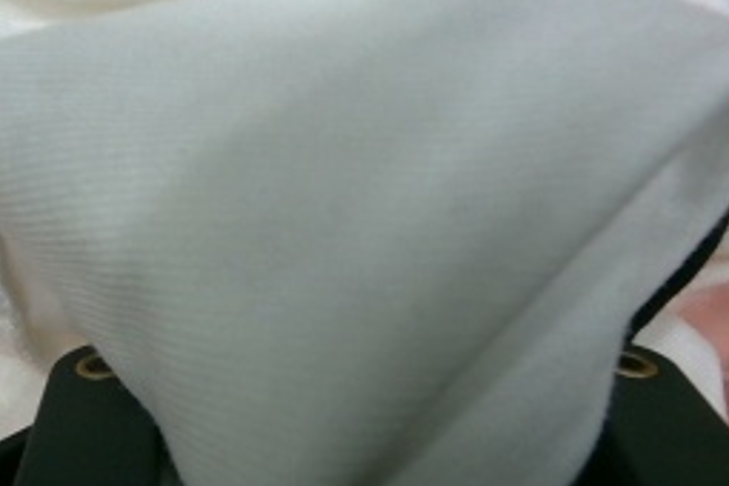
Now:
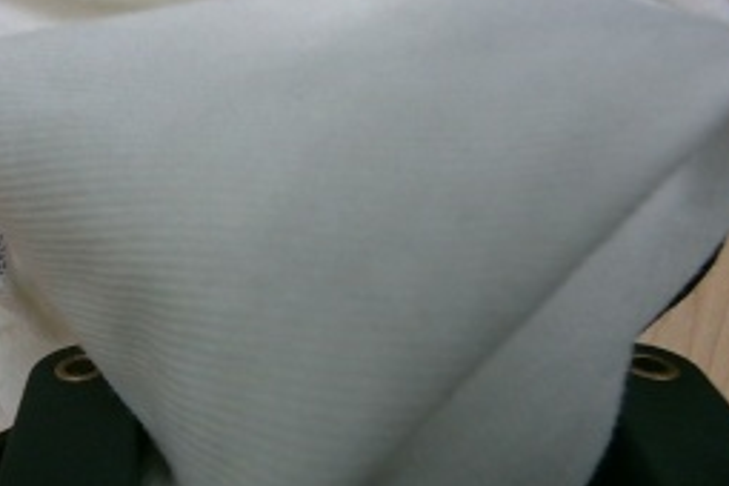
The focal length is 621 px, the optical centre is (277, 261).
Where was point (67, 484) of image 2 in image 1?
on the gripper
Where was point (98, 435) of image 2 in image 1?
on the gripper
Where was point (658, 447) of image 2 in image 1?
on the gripper
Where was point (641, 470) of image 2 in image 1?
on the gripper
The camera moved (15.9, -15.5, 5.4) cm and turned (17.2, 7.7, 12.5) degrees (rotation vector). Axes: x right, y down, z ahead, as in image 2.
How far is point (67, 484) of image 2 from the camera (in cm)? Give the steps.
Match in image 1: it moves with the camera, so can't triangulate
Estimated depth: about 6.1 cm
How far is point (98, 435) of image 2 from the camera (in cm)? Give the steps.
Match in image 1: it moves with the camera, so can't triangulate
Estimated depth: about 6.8 cm
